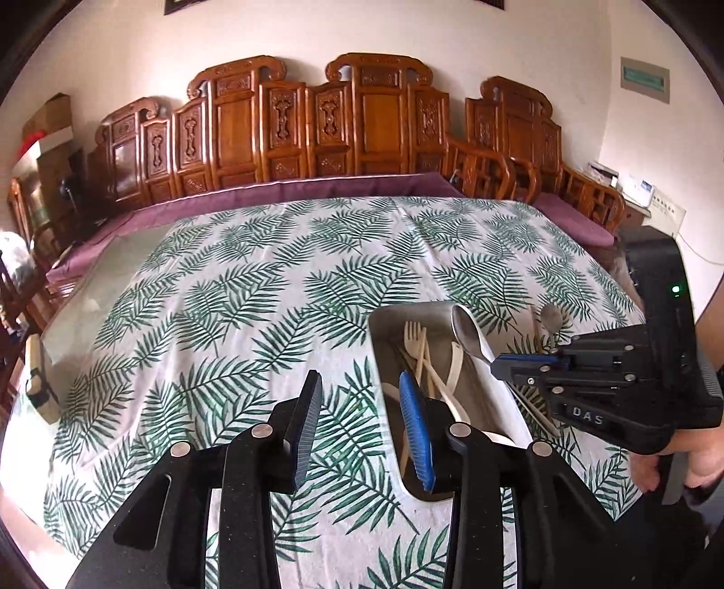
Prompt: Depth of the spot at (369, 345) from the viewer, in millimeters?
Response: 269mm

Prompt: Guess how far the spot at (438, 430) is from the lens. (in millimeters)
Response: 82mm

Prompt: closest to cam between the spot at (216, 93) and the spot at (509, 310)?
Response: The spot at (509, 310)

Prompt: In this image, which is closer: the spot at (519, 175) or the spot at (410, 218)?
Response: The spot at (410, 218)

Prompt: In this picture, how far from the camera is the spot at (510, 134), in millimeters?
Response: 1173mm

